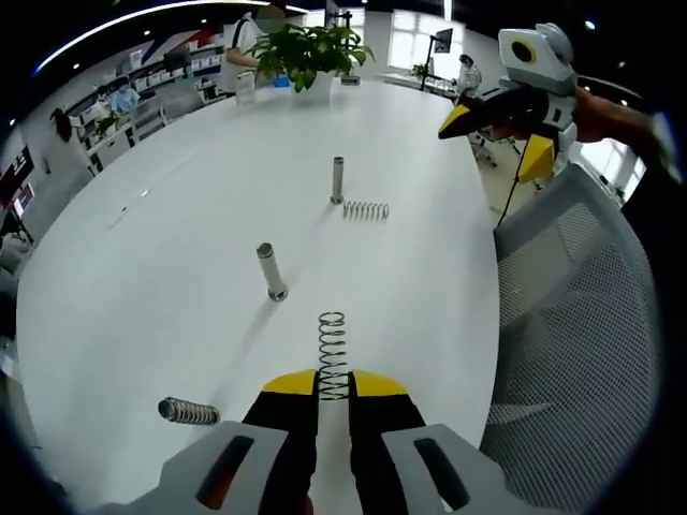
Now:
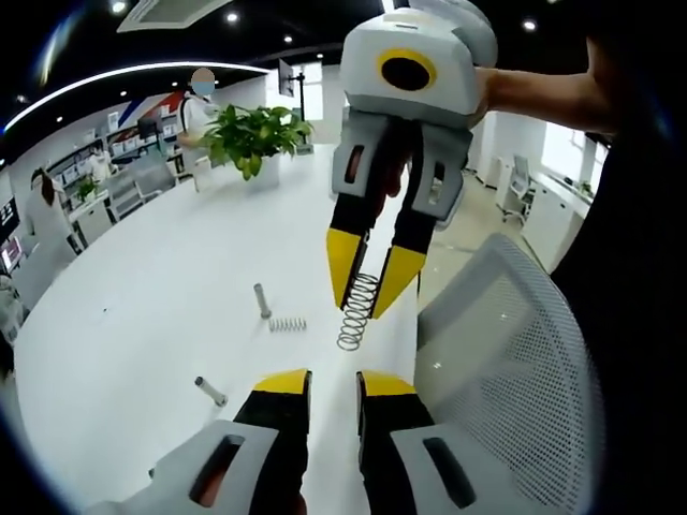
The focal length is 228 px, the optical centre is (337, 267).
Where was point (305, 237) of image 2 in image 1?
[369, 142]
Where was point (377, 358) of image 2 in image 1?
[460, 260]
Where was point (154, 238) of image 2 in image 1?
[189, 143]
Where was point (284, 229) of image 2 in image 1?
[345, 133]
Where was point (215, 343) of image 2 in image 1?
[271, 226]
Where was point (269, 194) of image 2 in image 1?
[321, 108]
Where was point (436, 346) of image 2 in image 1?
[509, 264]
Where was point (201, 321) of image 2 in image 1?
[252, 204]
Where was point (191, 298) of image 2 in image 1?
[239, 184]
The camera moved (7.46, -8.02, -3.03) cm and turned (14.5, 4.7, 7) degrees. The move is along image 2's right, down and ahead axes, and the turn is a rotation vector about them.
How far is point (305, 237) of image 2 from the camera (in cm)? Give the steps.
Same point in image 1: (369, 142)
Lens distortion: too large to triangulate
Depth ≈ 49.1 cm
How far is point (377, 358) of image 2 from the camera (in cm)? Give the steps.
Same point in image 1: (460, 260)
Lens distortion: too large to triangulate
Depth ≈ 26.4 cm
